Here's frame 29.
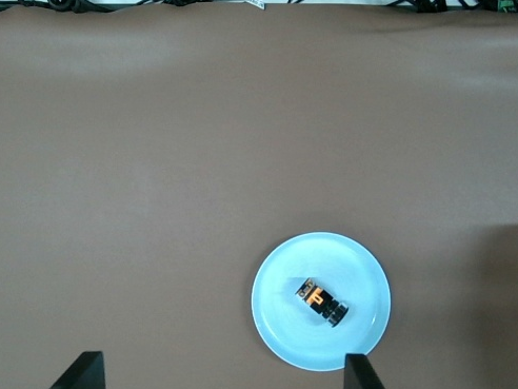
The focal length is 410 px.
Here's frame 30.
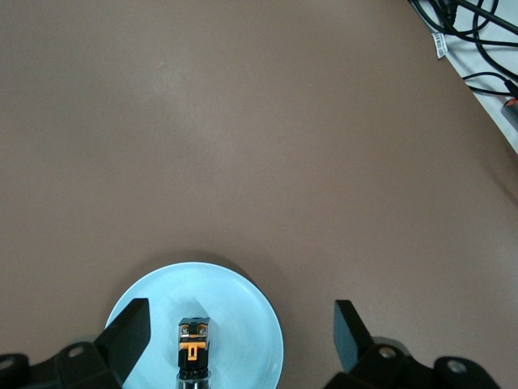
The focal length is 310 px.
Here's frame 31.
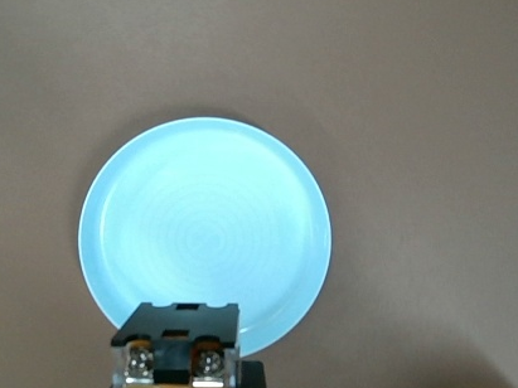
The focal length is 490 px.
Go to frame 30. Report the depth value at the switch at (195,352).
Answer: 29.9 centimeters.
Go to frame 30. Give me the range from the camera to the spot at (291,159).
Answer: 34.7 centimeters.
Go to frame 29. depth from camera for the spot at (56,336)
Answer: 55.7 centimeters.
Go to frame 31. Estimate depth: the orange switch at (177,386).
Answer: 11.1 centimeters.
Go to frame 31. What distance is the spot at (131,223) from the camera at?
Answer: 36.1 centimeters.
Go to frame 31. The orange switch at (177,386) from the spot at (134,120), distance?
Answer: 27.3 centimeters.
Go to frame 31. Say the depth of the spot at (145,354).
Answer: 11.8 centimeters.
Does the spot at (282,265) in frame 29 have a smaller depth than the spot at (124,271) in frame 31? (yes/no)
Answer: No.
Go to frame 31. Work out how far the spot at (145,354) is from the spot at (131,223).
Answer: 25.3 centimeters.
